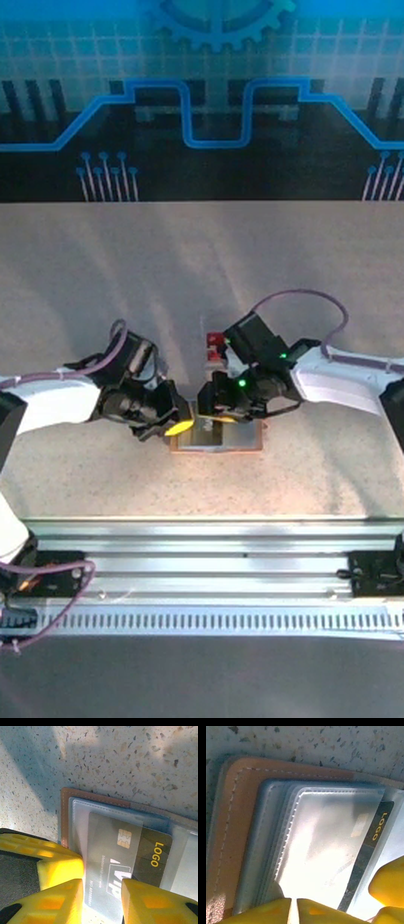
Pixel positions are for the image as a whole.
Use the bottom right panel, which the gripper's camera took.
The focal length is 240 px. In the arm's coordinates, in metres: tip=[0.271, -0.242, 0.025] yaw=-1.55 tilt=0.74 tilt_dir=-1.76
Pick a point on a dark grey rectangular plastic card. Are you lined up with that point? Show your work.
Dark grey rectangular plastic card: pixel (374, 837)
Going straight down, the gripper lands at: (270, 887)
Offset right in the picture ≈ 0.051 m
Offset up in the picture ≈ 0.009 m
Picture right, in the arm's axes = (cos(yaw), sin(yaw)) = (cos(-1.55), sin(-1.55)) = (0.021, -1.000)
Picture up, in the arm's axes = (-sin(yaw), cos(yaw)) = (1.000, 0.021)
Move = offset right × picture right + offset up × picture up = 0.051 × (0.021, -1.000) + 0.009 × (1.000, 0.021) = (0.010, -0.051) m
New position = tip + move = (0.271, -0.242) + (0.010, -0.051) = (0.281, -0.293) m
Length of the move = √(0.010² + (-0.051)²) = 0.052 m
Lined up (within 0.02 m)? 0.052 ≥ 0.02, so no
